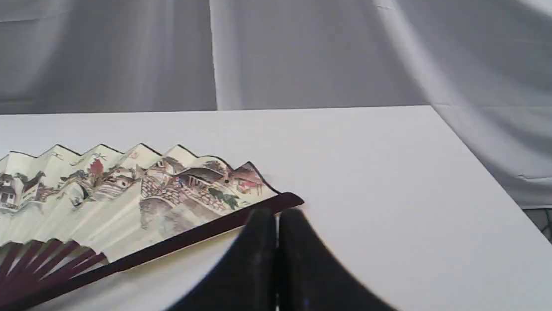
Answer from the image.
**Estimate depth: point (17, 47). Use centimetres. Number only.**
128.1

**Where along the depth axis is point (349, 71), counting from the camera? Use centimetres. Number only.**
141.1

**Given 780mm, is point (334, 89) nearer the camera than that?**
no

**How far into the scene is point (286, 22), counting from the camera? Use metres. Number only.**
1.320

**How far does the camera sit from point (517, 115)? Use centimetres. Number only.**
157.1

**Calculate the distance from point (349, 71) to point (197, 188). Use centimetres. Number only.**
101.0

